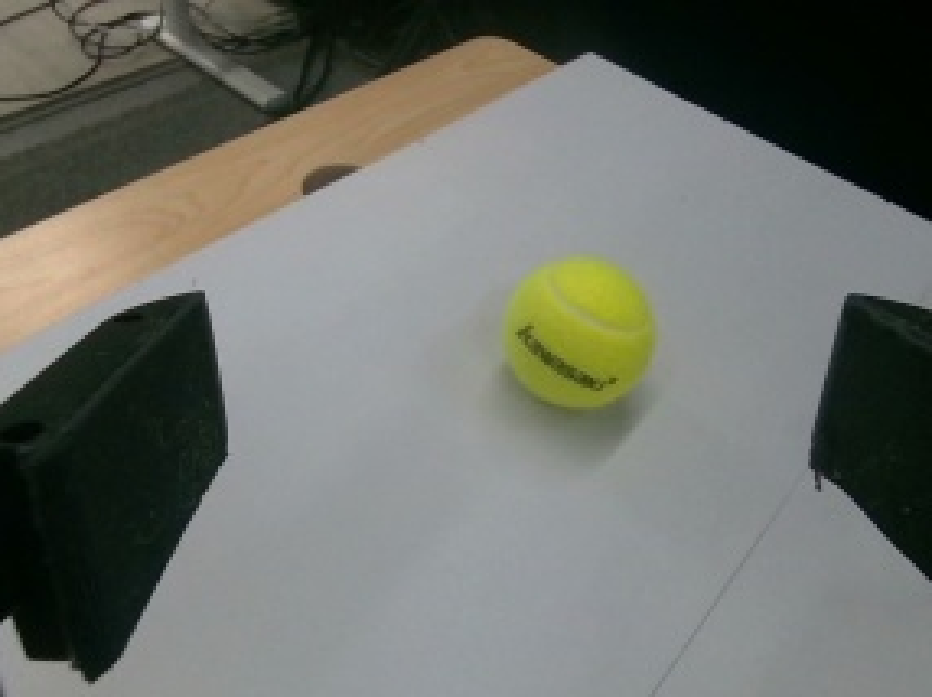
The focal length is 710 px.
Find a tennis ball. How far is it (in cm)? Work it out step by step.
Location: (578, 317)
Opposite edges: (503, 333), (653, 333)
Apparent span = 653 - 503 = 150 px
Actual span ≈ 6.3 cm
Depth = focal length × actual span / apparent span = 710 × 6.3 / 150 = 29.8 cm
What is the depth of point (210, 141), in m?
1.552
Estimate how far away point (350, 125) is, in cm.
49.8
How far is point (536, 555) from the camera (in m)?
0.277
